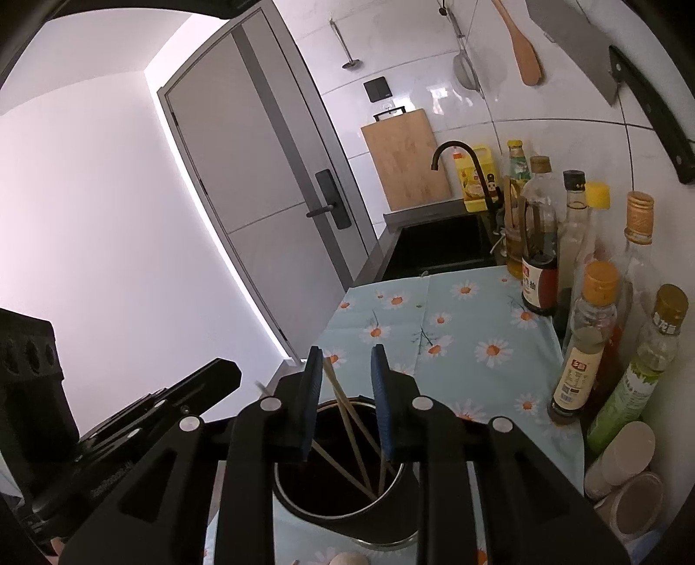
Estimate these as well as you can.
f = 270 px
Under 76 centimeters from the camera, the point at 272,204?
No.
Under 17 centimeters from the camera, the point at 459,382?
No.
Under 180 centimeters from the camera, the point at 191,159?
Yes.
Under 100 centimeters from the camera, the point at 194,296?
No.
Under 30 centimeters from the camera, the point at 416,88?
No.
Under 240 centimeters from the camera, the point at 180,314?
Yes.
